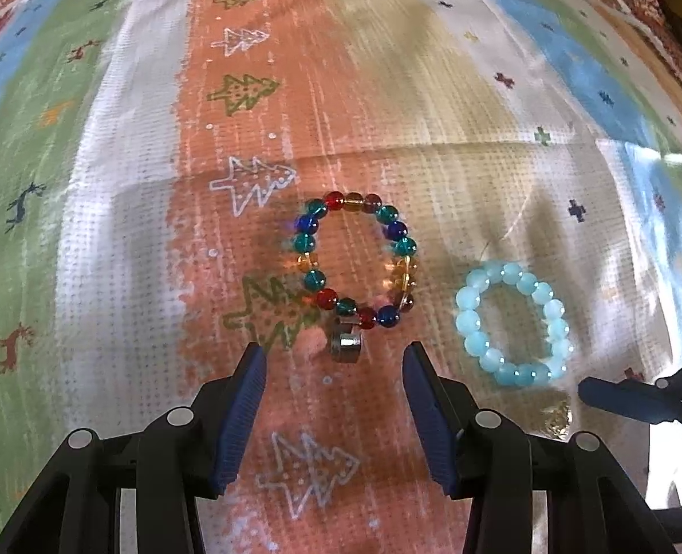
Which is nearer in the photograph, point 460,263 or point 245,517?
point 245,517

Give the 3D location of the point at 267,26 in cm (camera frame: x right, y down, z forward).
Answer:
(-5.4, -18.5, 20.8)

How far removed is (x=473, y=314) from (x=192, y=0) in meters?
0.33

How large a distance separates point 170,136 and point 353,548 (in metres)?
0.22

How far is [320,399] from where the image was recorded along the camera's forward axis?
0.451ft

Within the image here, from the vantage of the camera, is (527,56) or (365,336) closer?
(365,336)

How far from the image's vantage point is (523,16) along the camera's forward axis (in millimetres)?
272

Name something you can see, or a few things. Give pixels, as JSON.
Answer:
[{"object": "colorful bead bracelet", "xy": [356, 260]}, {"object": "little silver ring", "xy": [346, 345]}]

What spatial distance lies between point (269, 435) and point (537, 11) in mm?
502

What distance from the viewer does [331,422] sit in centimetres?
13.5

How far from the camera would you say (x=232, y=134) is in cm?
17.3

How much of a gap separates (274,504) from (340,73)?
0.773 feet

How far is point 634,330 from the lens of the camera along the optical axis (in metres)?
0.16

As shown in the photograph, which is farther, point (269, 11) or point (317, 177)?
point (269, 11)

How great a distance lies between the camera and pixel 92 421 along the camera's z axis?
0.378 ft

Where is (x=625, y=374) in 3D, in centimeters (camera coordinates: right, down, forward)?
(17.0, 6.0, 15.4)

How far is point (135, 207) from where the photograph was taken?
0.15 m

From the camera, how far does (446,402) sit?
85 millimetres
